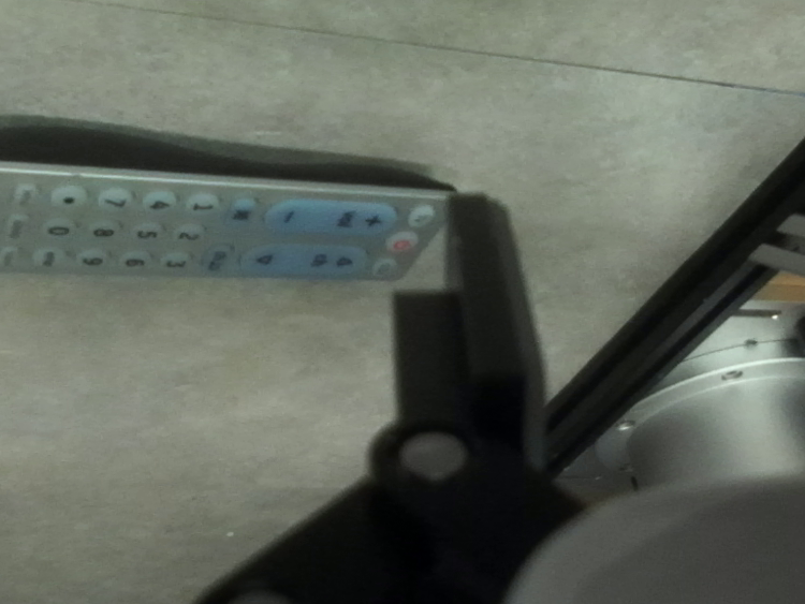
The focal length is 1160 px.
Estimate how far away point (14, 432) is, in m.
0.471
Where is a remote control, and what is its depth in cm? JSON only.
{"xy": [53, 199], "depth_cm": 30.3}
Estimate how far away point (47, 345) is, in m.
0.418
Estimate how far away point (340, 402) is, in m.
0.496
